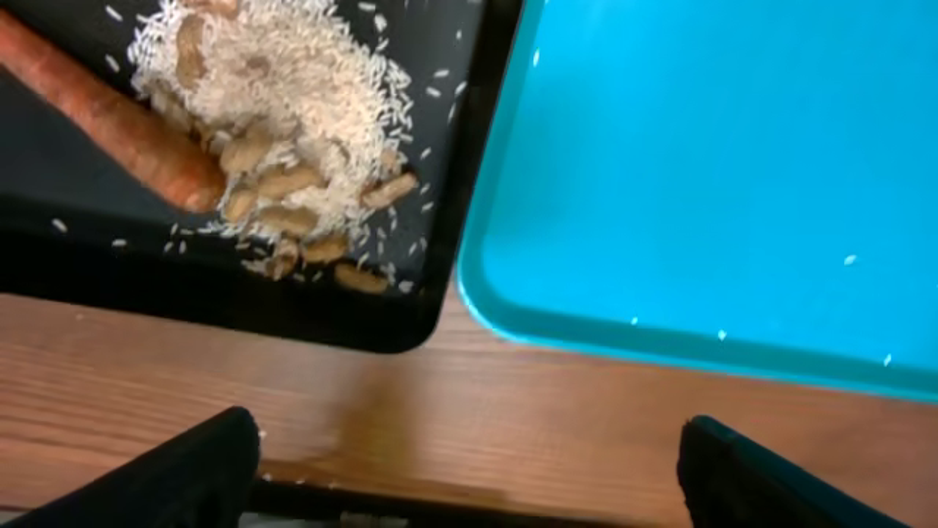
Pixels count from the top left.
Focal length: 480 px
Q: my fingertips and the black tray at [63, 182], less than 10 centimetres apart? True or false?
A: False
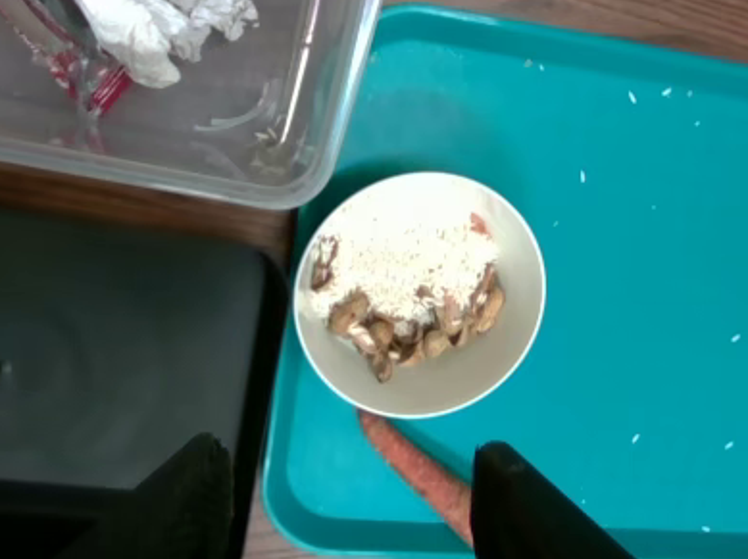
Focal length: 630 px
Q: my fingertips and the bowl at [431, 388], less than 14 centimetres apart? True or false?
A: False
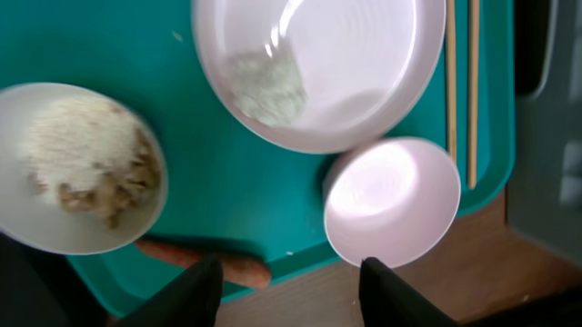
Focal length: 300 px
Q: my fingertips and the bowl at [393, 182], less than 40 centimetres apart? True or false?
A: True
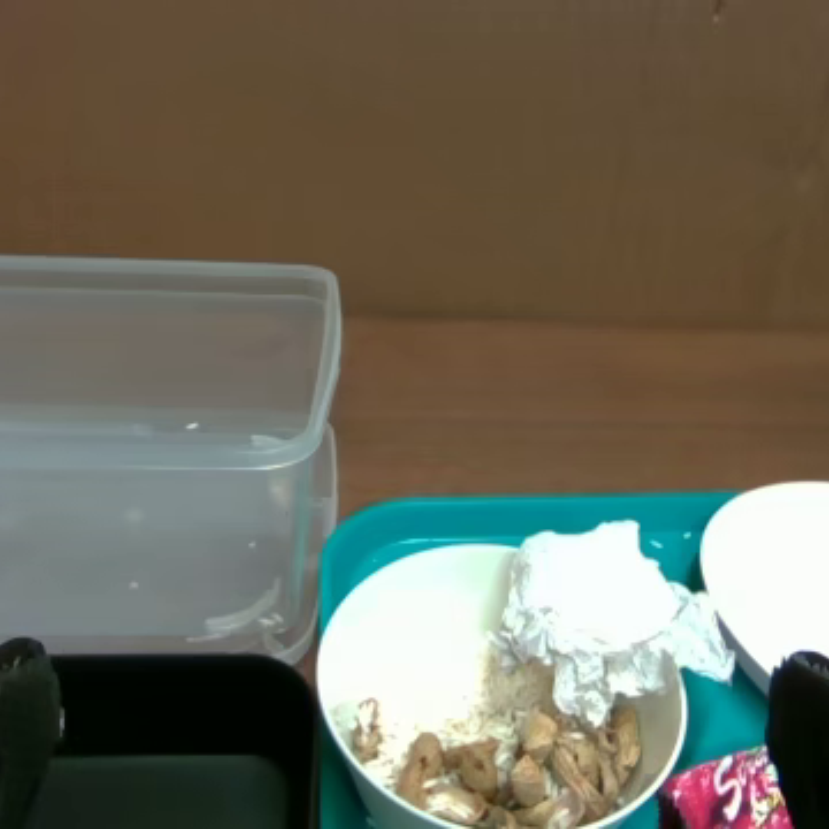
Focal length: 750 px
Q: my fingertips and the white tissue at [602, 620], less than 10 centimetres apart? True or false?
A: False
